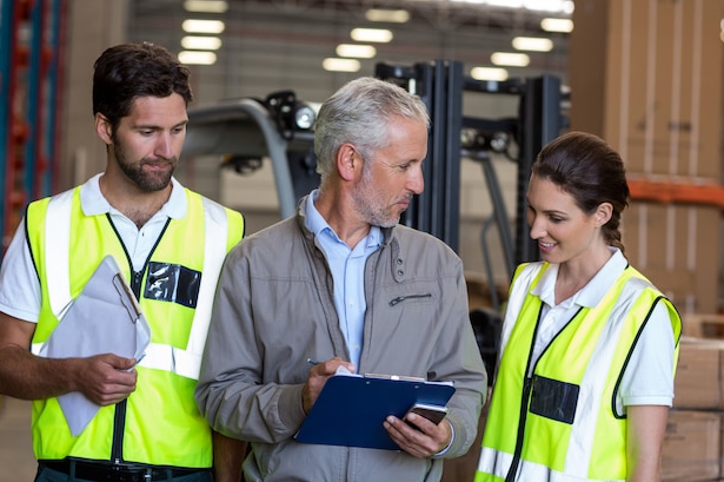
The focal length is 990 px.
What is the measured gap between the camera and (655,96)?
5.41 metres

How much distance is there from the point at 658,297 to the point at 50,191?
14.2 meters

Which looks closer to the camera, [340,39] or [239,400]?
[239,400]

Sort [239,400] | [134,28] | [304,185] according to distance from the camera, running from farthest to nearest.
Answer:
[134,28] → [304,185] → [239,400]

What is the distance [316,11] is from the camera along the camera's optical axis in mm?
22909

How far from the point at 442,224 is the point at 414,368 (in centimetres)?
208

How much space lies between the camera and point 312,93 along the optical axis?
23069 mm

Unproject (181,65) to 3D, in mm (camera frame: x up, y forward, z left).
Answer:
(437, 2467, 449)

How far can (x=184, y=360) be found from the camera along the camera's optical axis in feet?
8.00

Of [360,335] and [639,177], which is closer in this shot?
[360,335]

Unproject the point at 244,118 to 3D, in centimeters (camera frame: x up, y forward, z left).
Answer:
(61, 495, 59)

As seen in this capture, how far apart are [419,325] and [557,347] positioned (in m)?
0.35

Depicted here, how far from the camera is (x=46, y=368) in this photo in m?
2.30

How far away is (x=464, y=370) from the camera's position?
2.32 metres

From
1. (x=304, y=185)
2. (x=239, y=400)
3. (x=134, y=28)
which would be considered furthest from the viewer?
(x=134, y=28)

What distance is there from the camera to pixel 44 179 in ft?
49.6

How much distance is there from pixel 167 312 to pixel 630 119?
11.7ft

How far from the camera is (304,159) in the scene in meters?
4.78

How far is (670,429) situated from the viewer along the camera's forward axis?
3109 millimetres

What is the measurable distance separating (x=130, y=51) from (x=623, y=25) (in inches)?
140

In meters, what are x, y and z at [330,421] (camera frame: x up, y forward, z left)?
(-0.38, 2.10, 0.07)

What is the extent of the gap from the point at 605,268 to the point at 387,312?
57cm

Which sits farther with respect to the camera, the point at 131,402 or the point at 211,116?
the point at 211,116
